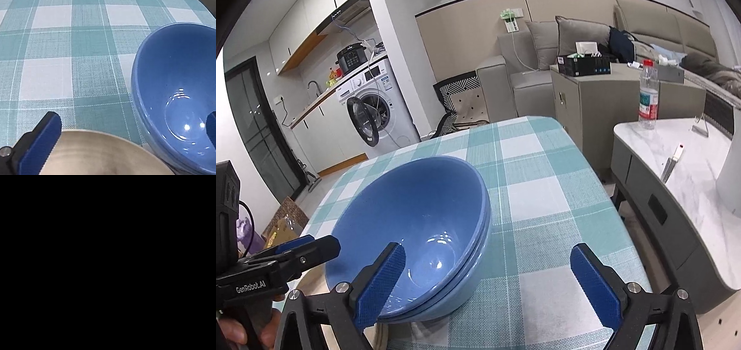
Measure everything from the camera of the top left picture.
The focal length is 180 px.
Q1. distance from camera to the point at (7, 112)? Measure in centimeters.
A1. The estimated depth of the point at (7, 112) from the camera is 21.1 centimeters.

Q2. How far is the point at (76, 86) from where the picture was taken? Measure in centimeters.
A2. Looking through the camera, the point at (76, 86) is about 24.5 centimeters away.

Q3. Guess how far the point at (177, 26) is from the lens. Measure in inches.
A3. Looking through the camera, the point at (177, 26) is about 7.0 inches away.

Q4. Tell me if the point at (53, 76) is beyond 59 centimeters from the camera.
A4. Nope.

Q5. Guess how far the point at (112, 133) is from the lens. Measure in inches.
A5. The z-distance from the camera to the point at (112, 133) is 8.4 inches.

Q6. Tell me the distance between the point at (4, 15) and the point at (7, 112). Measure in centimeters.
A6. The point at (4, 15) and the point at (7, 112) sit about 22.8 centimeters from each other.

